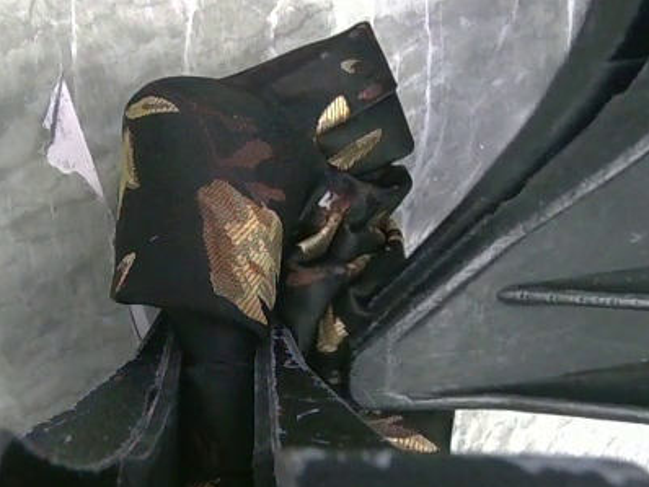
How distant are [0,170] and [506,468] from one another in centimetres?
12.9

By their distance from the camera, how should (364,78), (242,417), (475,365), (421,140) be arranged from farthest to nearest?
(421,140) > (364,78) > (475,365) > (242,417)

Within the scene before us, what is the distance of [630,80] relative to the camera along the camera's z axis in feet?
0.420

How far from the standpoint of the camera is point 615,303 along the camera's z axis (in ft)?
0.417

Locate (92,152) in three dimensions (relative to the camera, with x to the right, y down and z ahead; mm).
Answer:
(-54, -21, 144)

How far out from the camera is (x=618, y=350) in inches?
5.34

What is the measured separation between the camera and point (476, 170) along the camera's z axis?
8.91 inches

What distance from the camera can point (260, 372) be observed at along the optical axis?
103mm

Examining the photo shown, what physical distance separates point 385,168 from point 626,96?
57mm

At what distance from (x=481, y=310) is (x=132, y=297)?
66 mm

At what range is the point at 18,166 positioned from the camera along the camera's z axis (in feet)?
0.440

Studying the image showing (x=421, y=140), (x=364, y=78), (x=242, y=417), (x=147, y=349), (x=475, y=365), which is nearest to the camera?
(x=242, y=417)

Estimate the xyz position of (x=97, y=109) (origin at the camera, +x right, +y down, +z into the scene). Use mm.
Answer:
(-53, -31, 144)

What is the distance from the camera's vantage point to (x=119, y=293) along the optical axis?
0.367ft

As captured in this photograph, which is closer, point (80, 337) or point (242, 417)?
point (242, 417)

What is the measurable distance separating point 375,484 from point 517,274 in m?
0.099

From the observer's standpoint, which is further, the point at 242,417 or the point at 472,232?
the point at 472,232

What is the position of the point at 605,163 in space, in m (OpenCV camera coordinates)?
(0.049, -0.014, 0.118)

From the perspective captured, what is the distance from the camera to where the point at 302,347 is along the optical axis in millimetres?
127

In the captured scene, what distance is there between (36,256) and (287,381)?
2.85 inches

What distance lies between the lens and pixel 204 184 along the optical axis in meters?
0.109

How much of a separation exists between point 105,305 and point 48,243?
20 mm

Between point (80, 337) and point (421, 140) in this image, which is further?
point (421, 140)
